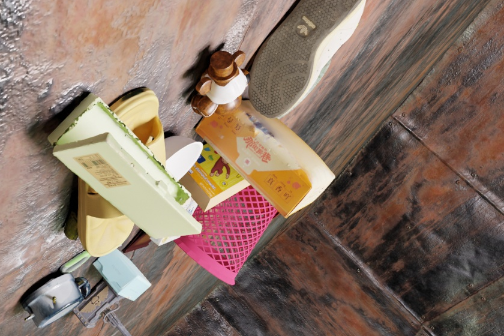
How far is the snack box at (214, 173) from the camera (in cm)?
92.2
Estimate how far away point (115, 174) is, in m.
0.544
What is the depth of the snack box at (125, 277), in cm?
105.3
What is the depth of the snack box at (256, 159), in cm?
85.8
